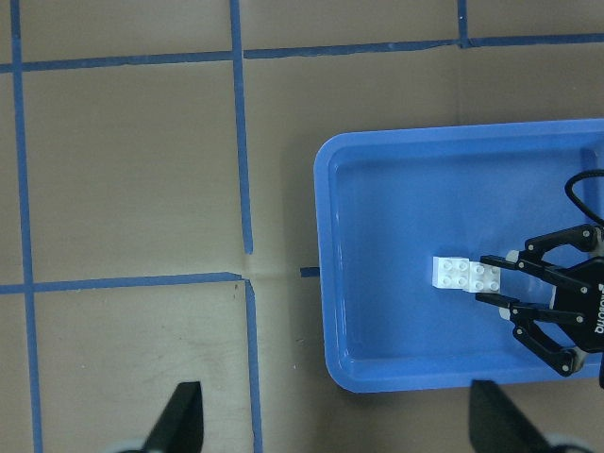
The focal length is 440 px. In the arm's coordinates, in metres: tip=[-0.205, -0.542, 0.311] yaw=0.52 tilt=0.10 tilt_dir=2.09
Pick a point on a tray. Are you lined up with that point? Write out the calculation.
Tray: pixel (408, 197)
Spot straight below the gripper: (316, 280)
Offset right in the image ≈ 0.100 m
Offset up in the image ≈ 0.089 m
Image right, in the arm's axes = (cos(yaw), sin(yaw)) = (cos(0.52), sin(0.52)) = (0.868, 0.497)
Image up, in the arm's axes = (-sin(yaw), cos(yaw)) = (-0.497, 0.868)
Move = offset right * image right + offset up * image up = 0.100 * (0.868, 0.497) + 0.089 * (-0.497, 0.868) = (0.043, 0.127) m
Target = tip + move = (-0.205, -0.542) + (0.043, 0.127) = (-0.162, -0.415) m
Distance to move = sqrt(0.043^2 + 0.127^2) = 0.134 m
Lined up (within 0.02 m)? 0.134 >= 0.02, so no
